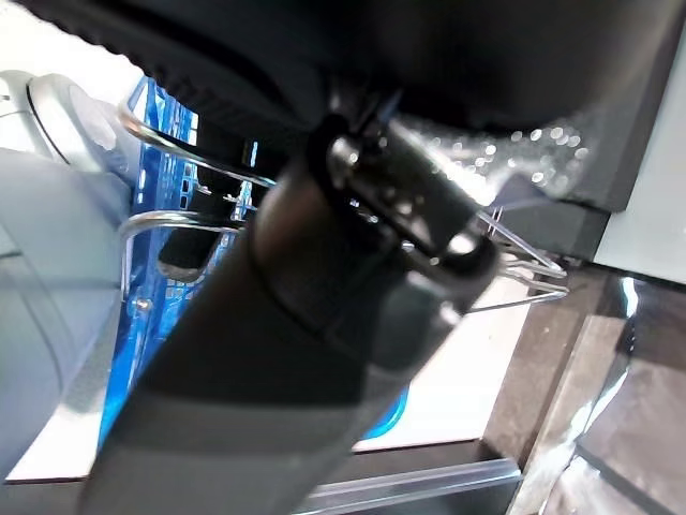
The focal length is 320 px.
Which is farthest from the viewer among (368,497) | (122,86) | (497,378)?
(497,378)

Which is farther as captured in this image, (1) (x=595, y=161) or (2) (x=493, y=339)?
(2) (x=493, y=339)

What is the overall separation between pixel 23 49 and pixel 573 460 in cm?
138.0

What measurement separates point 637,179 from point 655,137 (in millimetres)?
80

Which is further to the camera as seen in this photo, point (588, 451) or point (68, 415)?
point (588, 451)

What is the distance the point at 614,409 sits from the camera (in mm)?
830

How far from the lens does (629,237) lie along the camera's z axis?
24.56 inches

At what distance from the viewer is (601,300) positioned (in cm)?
72.2

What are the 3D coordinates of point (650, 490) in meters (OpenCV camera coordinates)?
(0.690, 0.489, 0.704)

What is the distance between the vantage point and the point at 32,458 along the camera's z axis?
1.657 ft

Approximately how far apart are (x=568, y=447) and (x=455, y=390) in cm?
35.2

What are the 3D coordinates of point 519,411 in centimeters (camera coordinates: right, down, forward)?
(46.2, 36.3, 85.3)

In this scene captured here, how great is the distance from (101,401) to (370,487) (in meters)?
0.522

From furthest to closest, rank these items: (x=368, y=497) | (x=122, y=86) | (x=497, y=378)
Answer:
(x=497, y=378)
(x=368, y=497)
(x=122, y=86)

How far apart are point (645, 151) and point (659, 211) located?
0.122m

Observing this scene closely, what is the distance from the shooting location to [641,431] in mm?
767

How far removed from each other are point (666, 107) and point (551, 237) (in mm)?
324

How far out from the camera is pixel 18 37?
0.381 m

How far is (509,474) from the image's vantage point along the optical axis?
80.3 centimetres

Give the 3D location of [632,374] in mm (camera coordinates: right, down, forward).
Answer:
(750, 262, 830)

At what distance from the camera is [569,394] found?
0.783 metres

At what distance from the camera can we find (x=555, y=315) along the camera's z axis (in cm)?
79.9

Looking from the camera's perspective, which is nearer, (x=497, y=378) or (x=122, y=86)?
(x=122, y=86)
